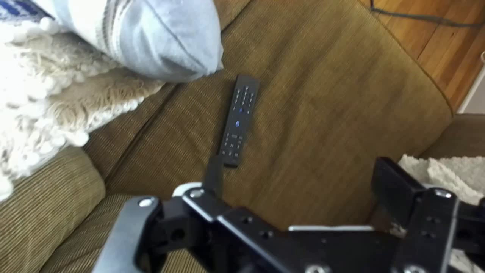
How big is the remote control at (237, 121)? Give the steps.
Actual size ~ 17.6 cm
Opposite edges: (227, 165), (249, 76)
Apparent size = sqrt((249 - 227)**2 + (165 - 76)**2) = 92 px
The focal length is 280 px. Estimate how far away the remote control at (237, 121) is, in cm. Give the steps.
Depth = focal length * actual size / apparent size = 280 * 17.6 / 92 = 53.6 cm
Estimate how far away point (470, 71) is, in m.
1.321
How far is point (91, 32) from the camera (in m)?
0.243
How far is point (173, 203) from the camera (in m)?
0.115
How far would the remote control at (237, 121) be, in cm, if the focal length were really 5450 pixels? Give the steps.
Depth = focal length * actual size / apparent size = 5450 * 17.6 / 92 = 1042.6 cm
